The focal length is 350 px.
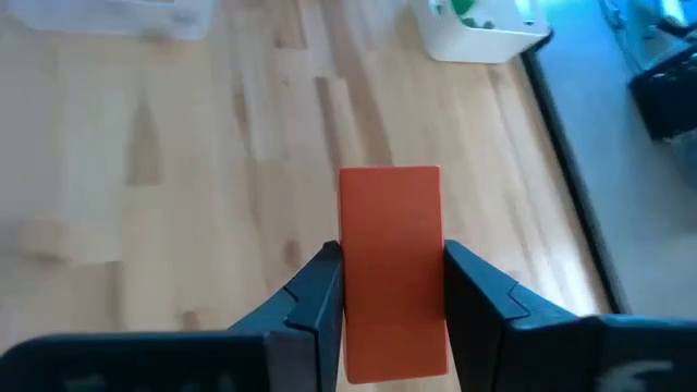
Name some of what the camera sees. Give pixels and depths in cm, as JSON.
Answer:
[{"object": "red block", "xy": [391, 261], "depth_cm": 9.6}]

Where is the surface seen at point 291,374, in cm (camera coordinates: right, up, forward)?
(-1.0, -2.7, 5.3)

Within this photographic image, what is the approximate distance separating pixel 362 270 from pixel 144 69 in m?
0.397

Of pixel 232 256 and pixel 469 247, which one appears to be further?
pixel 469 247

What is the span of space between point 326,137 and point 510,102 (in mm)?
349

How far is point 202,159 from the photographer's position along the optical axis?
0.374 metres

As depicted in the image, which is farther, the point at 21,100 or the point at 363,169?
the point at 21,100

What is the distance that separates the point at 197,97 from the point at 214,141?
55mm

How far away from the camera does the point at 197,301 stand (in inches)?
13.11

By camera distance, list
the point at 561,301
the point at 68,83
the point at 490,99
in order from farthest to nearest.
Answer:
the point at 490,99 → the point at 561,301 → the point at 68,83

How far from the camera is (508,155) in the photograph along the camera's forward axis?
1.834 feet

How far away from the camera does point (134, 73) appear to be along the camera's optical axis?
37.2cm

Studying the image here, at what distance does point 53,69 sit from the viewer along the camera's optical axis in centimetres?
34.4

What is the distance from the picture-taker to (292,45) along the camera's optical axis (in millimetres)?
462

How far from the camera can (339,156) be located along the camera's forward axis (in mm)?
440

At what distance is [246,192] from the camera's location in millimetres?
382

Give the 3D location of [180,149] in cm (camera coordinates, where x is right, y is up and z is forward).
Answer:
(-18.3, 4.8, 36.8)

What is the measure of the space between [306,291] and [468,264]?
41 mm
